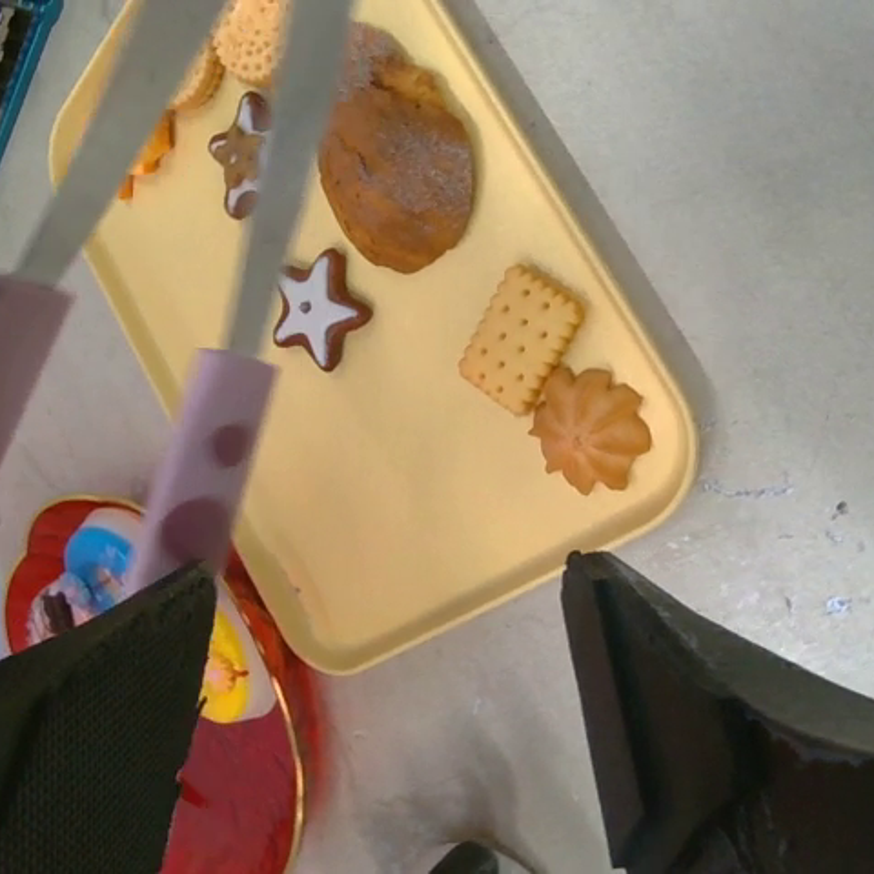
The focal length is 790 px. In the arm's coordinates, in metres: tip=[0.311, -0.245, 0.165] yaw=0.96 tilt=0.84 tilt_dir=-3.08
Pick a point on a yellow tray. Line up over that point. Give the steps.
Yellow tray: pixel (406, 519)
Spot straight below the gripper: (662, 447)
Error right in the image ≈ -0.106 m
Error up in the image ≈ -0.044 m
Image right, in the arm's axes = (cos(yaw), sin(yaw)) = (cos(0.96), sin(0.96)) = (0.574, 0.819)
Image up, in the arm's axes = (-sin(yaw), cos(yaw)) = (-0.819, 0.574)
Move = error right × image right + error up × image up = -0.106 × (0.574, 0.819) + (-0.044) × (-0.819, 0.574) = (-0.025, -0.112) m
Goal = tip + move = (0.311, -0.245) + (-0.025, -0.112) = (0.286, -0.357) m
Length of the move = √((-0.025)² + (-0.112)²) = 0.115 m
Lined up already (within 0.02 m)? 0.115 ≥ 0.02, so no
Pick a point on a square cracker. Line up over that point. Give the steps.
Square cracker: pixel (530, 319)
Spot straight below the gripper: (662, 447)
Error right in the image ≈ -0.046 m
Error up in the image ≈ 0.042 m
Image right, in the arm's axes = (cos(yaw), sin(yaw)) = (cos(0.96), sin(0.96)) = (0.574, 0.819)
Image up, in the arm's axes = (-sin(yaw), cos(yaw)) = (-0.819, 0.574)
Move = error right × image right + error up × image up = -0.046 × (0.574, 0.819) + 0.042 × (-0.819, 0.574) = (-0.061, -0.014) m
Goal = tip + move = (0.311, -0.245) + (-0.061, -0.014) = (0.250, -0.259) m
Length of the move = √((-0.061)² + (-0.014)²) = 0.063 m
Lined up already (within 0.02 m)? 0.063 ≥ 0.02, so no
